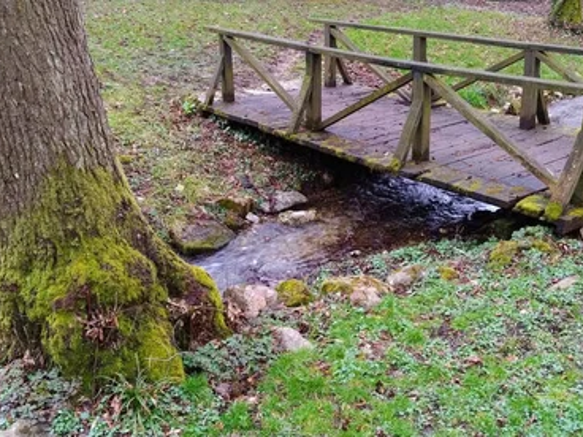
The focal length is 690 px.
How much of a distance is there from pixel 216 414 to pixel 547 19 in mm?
15447

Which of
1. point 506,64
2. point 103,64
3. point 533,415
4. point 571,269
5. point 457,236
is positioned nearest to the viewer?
point 533,415

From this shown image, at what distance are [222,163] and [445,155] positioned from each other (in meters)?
2.70

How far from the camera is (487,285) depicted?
4859 millimetres

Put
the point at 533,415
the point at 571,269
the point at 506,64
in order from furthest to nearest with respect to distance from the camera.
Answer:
the point at 506,64 > the point at 571,269 > the point at 533,415

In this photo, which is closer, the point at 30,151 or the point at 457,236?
the point at 30,151

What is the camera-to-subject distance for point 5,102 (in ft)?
12.5

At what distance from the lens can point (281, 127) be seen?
8166mm

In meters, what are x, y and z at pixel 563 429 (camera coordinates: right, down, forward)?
(1.30, 1.01, 3.25)

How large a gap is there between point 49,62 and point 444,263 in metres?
3.28

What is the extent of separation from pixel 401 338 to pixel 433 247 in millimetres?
2031

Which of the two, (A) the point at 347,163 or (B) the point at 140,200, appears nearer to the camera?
(B) the point at 140,200

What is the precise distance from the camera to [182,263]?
175 inches

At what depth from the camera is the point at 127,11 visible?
1530 centimetres

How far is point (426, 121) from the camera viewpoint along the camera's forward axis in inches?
259

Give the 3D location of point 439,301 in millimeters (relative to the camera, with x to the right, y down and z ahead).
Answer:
(1012, 568, 4684)

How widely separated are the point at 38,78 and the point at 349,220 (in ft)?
13.7

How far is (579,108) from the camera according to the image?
11110 mm

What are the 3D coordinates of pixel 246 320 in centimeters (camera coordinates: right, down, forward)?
(-30, 68, 467)

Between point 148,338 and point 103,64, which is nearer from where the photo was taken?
point 148,338

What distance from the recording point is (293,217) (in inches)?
292

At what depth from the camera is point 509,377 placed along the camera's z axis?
3695 millimetres

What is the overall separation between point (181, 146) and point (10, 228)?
447 cm
